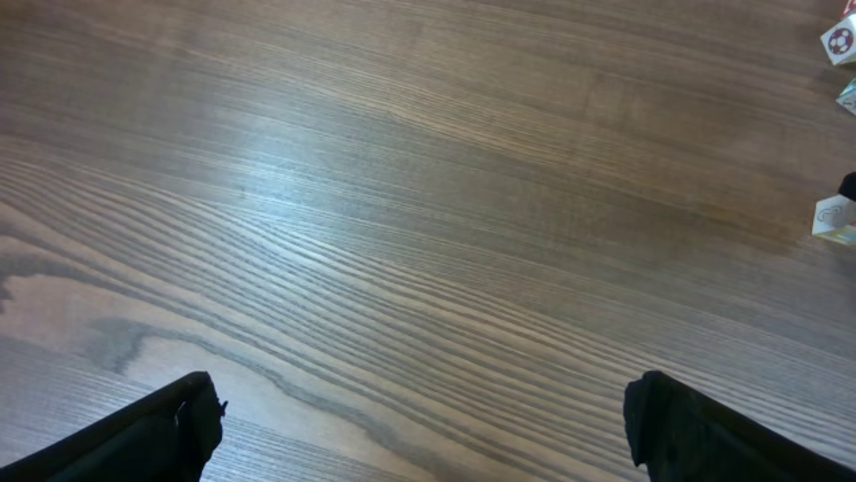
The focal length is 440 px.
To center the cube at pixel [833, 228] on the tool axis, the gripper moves 32.4 cm to the right and 6.9 cm down.
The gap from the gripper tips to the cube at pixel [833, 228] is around 41.2 cm.
